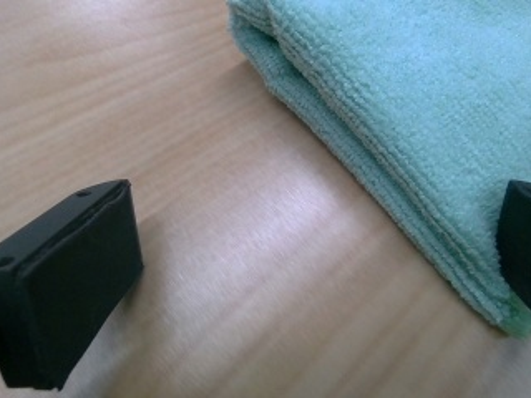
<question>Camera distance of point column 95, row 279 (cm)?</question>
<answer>About 7.1cm.</answer>
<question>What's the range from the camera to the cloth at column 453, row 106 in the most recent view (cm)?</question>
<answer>8.3cm, roughly.</answer>
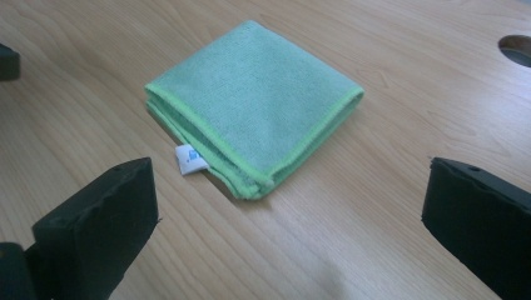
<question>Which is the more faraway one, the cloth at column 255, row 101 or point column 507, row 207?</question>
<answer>The cloth at column 255, row 101, I'd say.</answer>
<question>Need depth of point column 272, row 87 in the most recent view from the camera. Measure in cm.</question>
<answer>It's about 19.9cm away.</answer>
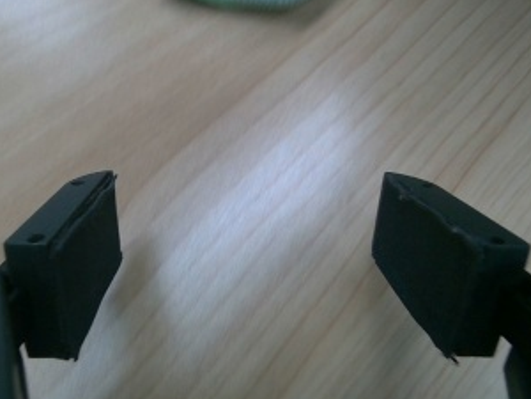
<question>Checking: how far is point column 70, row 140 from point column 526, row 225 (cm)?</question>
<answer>Roughly 15.0cm in a straight line.</answer>
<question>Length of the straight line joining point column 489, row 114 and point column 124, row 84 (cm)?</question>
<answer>It's about 13.2cm.</answer>
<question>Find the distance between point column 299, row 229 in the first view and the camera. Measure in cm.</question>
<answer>10.0cm or so.</answer>
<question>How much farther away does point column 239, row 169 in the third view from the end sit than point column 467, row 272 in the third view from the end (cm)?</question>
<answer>2.8cm behind.</answer>
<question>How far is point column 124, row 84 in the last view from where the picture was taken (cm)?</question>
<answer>The camera is 13.8cm from point column 124, row 84 in the last view.</answer>
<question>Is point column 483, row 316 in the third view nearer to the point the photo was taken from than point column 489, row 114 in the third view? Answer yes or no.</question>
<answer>yes</answer>
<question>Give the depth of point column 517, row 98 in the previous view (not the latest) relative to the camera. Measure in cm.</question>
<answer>Point column 517, row 98 in the previous view (not the latest) sits about 22.5cm away.</answer>
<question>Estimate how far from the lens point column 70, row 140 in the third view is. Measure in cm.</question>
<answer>I'd estimate 12.6cm.</answer>
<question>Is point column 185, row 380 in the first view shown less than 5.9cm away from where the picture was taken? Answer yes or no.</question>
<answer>no</answer>
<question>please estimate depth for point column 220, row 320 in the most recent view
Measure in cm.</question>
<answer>Somewhere near 10.7cm.</answer>
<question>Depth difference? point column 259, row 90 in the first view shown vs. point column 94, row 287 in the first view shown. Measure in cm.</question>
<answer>Around 4.9cm, I think.</answer>
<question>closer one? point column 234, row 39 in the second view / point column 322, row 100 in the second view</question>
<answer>Point column 322, row 100 in the second view, by the look of it.</answer>
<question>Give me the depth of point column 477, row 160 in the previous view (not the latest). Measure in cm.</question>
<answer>Depth: 19.4cm.</answer>
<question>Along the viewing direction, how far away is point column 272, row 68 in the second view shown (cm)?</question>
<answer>20.7cm.</answer>
